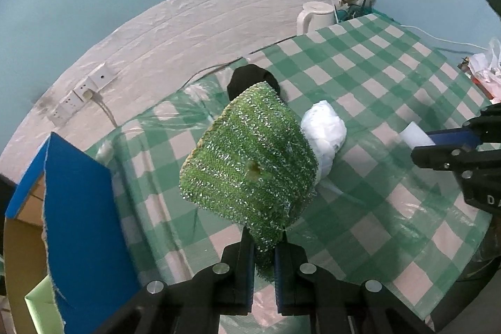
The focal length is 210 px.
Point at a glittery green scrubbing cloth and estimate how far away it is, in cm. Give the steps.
Location: (252, 168)
Edge pixels: (221, 216), (295, 116)
Size in pixels = sqrt((295 - 221)^2 + (216 - 116)^2) = 124 px
Physical size: about 6.4 cm
Distance = focal length * physical size / size in pixels = 210 * 6.4 / 124 = 10.8 cm
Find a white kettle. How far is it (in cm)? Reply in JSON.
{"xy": [318, 15], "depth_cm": 60.0}
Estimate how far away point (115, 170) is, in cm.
24.5
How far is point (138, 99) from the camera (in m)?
0.728
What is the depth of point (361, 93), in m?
0.269
